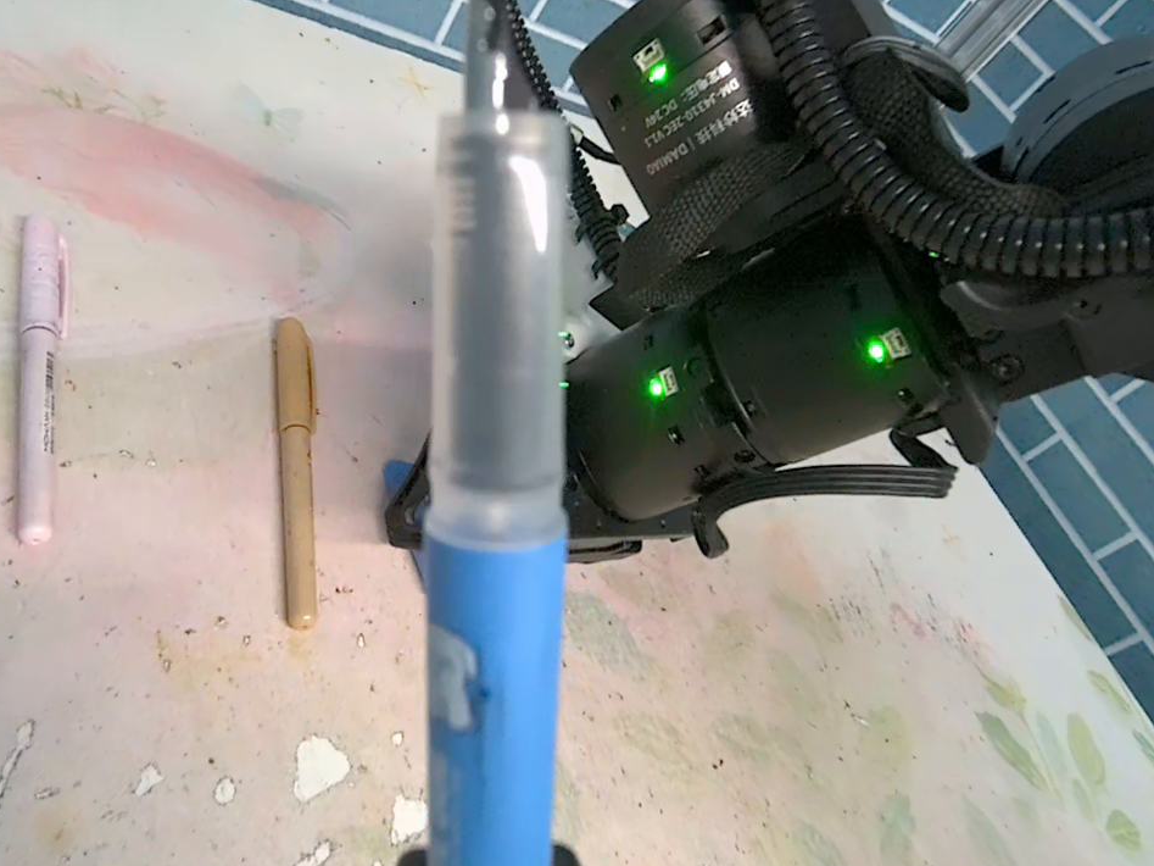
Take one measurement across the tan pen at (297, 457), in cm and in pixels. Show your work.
Real size ≈ 13.5 cm
Edges: (292, 318), (305, 628)
Apparent size = √((305 − 292)² + (628 − 318)²) = 310 px
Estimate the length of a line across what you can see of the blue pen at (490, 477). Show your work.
Real size ≈ 1.0 cm
Edges: (431, 477), (562, 478)
Apparent size = √((562 − 431)² + (478 − 477)²) = 131 px
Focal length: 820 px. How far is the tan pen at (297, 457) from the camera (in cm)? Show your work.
Distance from the camera = focal length × real size / apparent size = 820 × 13.5 / 310 = 35.7 cm
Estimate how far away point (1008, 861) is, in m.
0.424
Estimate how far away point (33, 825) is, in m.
0.230
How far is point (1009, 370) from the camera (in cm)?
16.9
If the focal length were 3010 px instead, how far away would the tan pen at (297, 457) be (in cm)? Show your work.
Distance from the camera = focal length × real size / apparent size = 3010 × 13.5 / 310 = 131.1 cm
